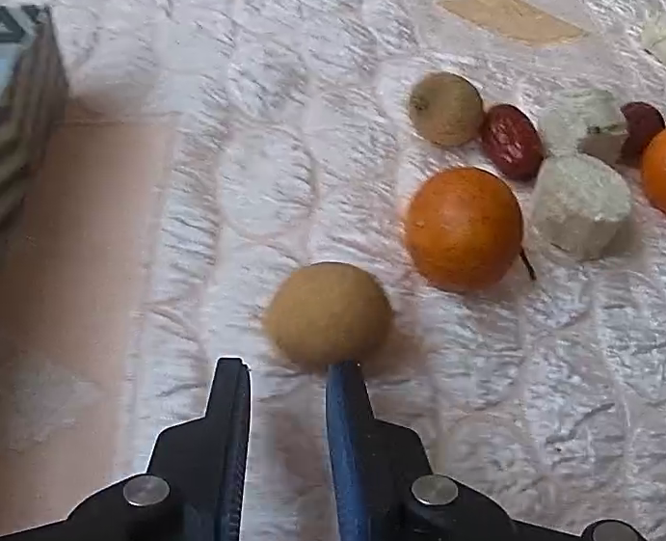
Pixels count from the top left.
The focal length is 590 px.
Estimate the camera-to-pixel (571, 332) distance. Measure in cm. Roughly 16 centimetres.
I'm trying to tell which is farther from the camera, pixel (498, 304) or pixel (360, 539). Pixel (498, 304).
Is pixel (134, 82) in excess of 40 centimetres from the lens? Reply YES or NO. NO.
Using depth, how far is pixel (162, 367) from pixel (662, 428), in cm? Roughly 14 centimetres.
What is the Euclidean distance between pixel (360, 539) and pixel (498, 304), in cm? Roughly 10 centimetres.
